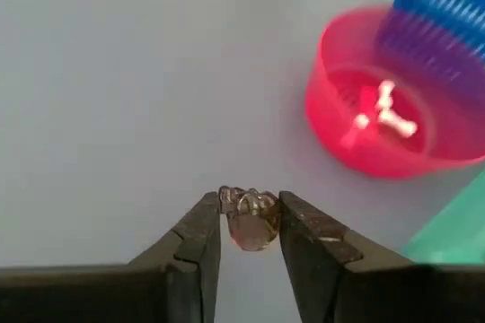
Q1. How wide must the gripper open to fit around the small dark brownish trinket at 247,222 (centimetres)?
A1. 1.7 centimetres

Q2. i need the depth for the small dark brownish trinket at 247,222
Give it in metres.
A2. 0.095 metres

